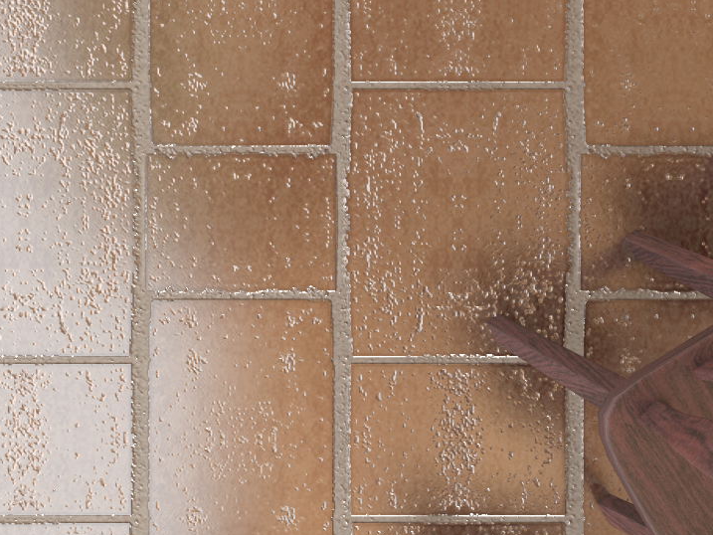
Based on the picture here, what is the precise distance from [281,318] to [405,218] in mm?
300

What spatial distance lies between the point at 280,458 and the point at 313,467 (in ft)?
0.21

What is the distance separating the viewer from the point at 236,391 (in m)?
1.67

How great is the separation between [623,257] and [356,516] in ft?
2.31

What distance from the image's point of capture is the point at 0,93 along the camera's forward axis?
168cm

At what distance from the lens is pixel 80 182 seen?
1.68m

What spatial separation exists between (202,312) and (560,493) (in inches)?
29.8

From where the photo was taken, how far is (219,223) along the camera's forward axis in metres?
1.67

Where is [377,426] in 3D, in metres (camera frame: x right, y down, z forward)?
(0.04, 0.30, 1.67)

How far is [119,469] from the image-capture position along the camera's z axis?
1680mm

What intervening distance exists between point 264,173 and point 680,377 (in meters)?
1.02

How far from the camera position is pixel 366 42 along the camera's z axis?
1.66m

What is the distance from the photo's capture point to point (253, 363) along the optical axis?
167 centimetres

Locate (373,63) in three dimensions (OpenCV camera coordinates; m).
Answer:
(0.03, -0.39, 1.66)

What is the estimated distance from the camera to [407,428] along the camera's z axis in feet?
5.47

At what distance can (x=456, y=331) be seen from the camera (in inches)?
65.5

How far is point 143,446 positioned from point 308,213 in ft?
1.77

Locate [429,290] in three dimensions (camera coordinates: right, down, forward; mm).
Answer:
(137, 44, 1663)
